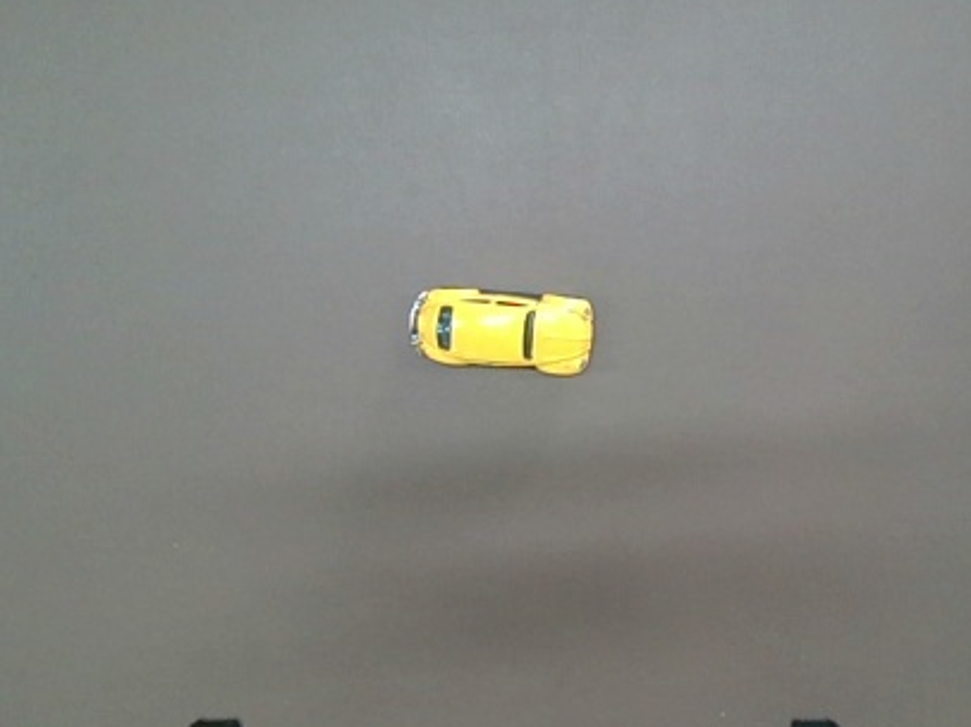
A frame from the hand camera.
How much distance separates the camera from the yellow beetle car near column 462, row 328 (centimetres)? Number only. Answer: 55.1
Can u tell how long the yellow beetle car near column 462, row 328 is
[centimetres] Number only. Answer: 11.0
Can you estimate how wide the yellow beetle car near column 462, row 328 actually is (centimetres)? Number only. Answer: 4.7
